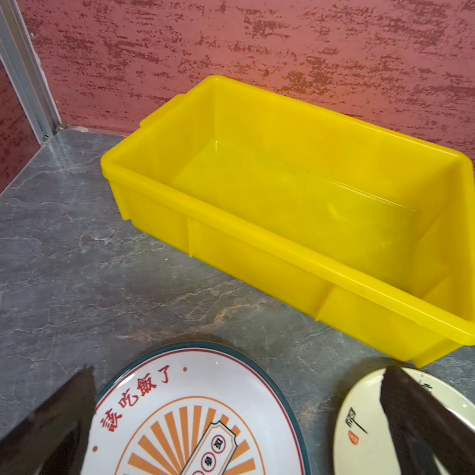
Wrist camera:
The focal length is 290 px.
**Question:** Want the yellow plastic bin at (337,211) closer to the image centre? Push it from which side, left or right?
**Answer:** right

**Question:** If you kept only the pixel columns with index above width / 2, would the part of the yellow plastic bin at (337,211) still be visible?
**Answer:** yes

